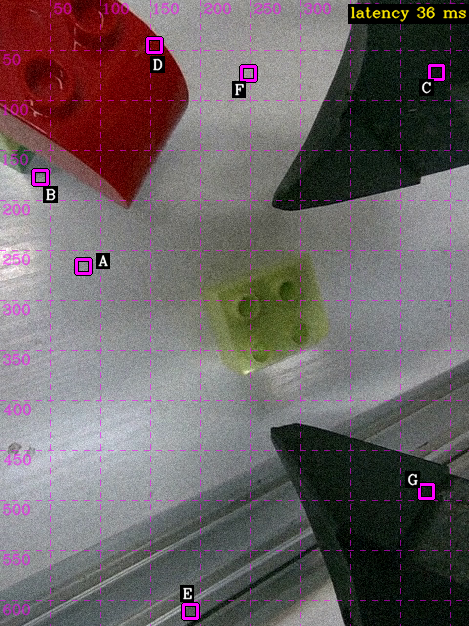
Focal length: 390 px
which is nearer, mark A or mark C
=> mark C
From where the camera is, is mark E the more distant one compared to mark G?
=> Yes
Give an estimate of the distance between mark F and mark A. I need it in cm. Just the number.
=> 9.5
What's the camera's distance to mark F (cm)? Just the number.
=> 14.5
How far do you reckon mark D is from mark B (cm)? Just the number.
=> 6.3
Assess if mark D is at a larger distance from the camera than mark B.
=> No
